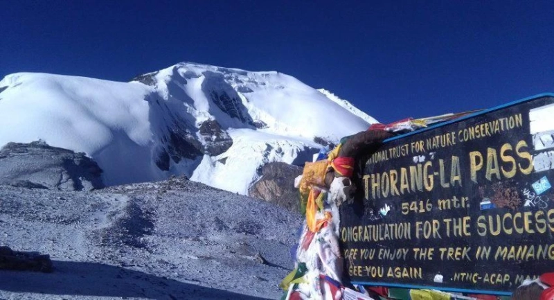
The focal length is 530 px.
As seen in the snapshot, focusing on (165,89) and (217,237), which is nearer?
(217,237)

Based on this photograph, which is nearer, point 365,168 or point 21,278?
point 365,168

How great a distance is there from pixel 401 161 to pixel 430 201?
12.9 inches

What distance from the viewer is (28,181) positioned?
2078cm

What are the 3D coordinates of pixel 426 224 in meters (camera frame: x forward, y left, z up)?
(2.79, -0.79, -0.40)

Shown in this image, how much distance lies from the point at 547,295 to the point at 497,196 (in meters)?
0.53

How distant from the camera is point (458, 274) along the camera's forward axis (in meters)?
2.56

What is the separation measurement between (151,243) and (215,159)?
33.0 metres

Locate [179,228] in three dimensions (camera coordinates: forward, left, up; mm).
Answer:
(15336, 2842, -2270)

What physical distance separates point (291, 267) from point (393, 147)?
440 inches

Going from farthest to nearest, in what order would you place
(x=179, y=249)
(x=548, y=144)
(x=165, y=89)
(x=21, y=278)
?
(x=165, y=89), (x=179, y=249), (x=21, y=278), (x=548, y=144)

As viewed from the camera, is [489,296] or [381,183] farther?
[381,183]

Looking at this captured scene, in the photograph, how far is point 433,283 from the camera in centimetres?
269

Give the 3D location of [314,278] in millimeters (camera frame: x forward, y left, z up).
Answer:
(3336, -234, -813)

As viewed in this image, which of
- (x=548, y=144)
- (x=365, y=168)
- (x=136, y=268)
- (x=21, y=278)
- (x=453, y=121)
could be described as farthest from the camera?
(x=136, y=268)

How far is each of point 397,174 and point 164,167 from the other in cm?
4134

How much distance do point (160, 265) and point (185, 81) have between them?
2147 inches

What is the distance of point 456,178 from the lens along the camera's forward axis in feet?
8.69

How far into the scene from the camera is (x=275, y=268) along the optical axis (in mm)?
12961

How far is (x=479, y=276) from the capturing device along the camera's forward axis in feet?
8.04

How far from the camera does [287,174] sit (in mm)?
31219

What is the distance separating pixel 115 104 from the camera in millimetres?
45594

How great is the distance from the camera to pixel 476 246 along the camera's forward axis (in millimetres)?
2494
